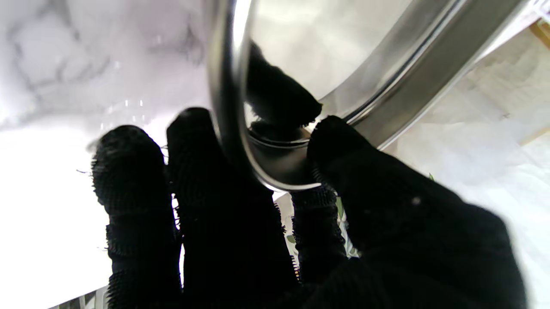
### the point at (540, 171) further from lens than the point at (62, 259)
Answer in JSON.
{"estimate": true}

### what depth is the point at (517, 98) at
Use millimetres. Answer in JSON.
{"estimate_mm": 462}

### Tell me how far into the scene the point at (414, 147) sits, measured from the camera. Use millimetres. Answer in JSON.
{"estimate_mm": 543}

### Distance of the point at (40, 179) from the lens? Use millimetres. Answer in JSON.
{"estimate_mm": 103}

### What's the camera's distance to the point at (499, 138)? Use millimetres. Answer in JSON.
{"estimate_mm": 468}

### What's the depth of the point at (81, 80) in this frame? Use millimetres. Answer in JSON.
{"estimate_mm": 76}

